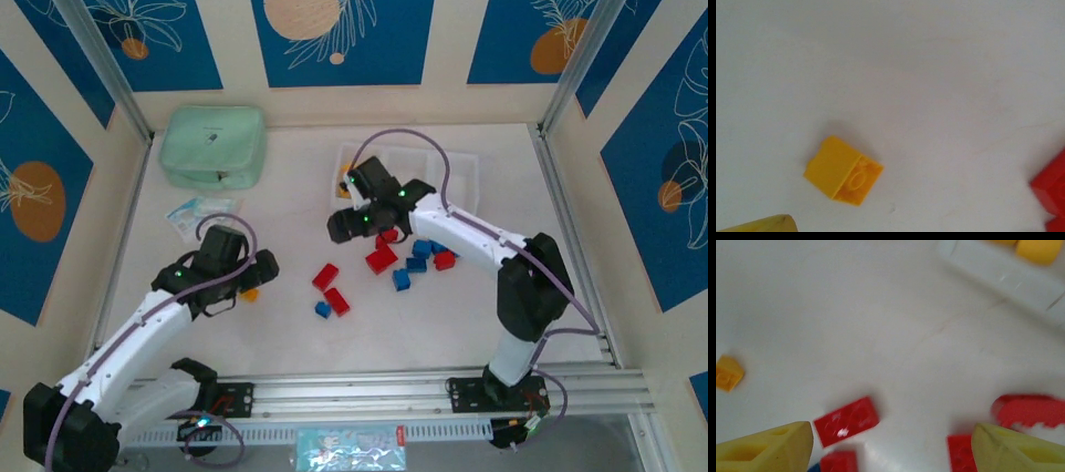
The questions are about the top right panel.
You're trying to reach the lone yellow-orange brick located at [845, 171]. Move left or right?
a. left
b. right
a
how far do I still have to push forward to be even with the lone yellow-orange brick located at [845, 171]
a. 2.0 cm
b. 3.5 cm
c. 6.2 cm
c
